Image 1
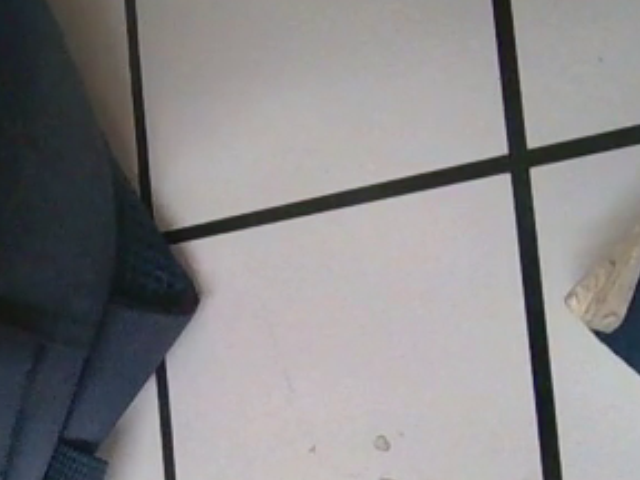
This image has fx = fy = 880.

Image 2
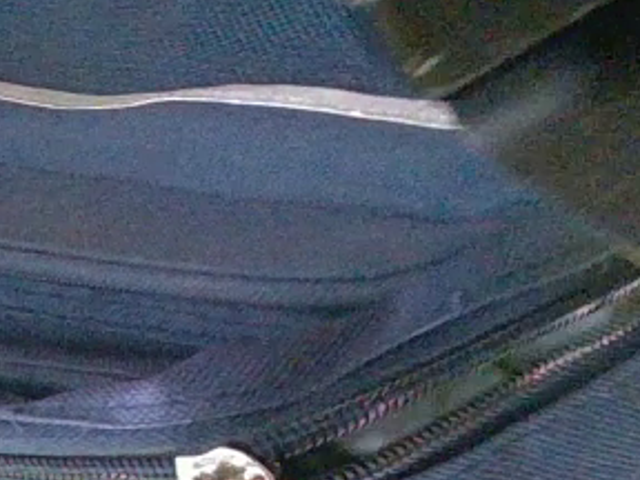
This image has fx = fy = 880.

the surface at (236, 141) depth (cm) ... 20.0
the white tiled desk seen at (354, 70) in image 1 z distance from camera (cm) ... 22.0
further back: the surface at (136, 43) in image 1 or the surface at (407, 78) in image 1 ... surface at (136, 43) in image 1
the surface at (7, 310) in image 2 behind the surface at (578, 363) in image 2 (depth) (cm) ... 6.3
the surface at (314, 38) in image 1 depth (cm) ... 22.6
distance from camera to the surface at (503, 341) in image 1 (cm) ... 19.7
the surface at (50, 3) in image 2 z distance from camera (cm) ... 24.8
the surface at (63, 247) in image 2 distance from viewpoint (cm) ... 19.0
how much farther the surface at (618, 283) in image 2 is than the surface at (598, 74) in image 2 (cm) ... 6.6
